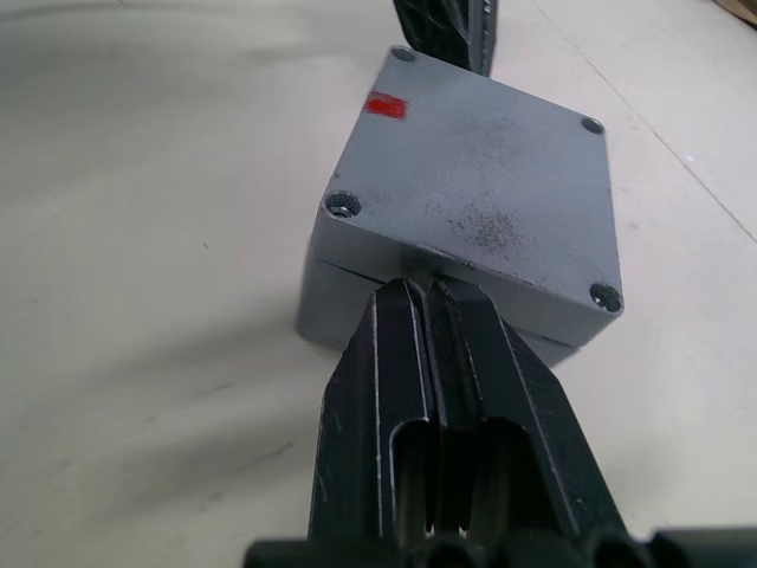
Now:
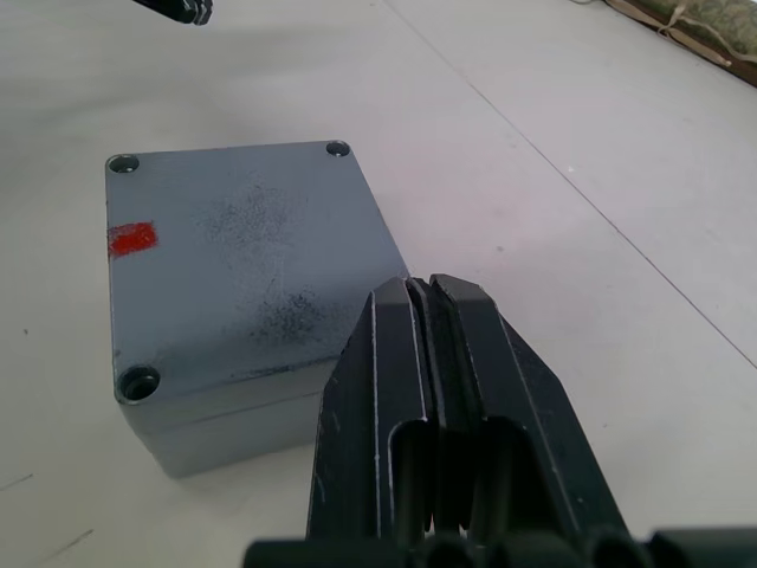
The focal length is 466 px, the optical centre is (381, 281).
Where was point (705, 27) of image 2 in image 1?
out of view
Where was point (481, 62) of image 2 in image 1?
[604, 51]
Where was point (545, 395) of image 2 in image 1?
on the gripper
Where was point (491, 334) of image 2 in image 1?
on the gripper
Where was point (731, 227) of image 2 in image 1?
out of view
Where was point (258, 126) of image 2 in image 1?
hidden
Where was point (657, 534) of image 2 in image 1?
on the gripper
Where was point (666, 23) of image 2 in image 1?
out of view
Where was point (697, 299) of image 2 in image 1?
out of view
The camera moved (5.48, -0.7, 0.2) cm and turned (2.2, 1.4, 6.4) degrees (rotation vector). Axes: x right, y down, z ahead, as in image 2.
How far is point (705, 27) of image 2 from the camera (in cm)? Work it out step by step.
In image 1: out of view, so can't triangulate
Depth: about 40.9 cm
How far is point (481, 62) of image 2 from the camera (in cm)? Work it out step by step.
In image 1: (604, 51)
Lens distortion: small
With the camera's turn undone = (604, 51) rotated by (-2.2, -1.4, -6.4) degrees = (561, 53)
Disparity in x = 561 - 481 = 80 px
Pixels from centre = 561 - 381 = 180 px
Depth = (focal length * move right - pixels from centre * move ahead) / disparity = (466 * 5.48 - 180 * 0.2) / 80 = (2553.68 - 36) / 80 = 2517.68 / 80 = 31.5 cm
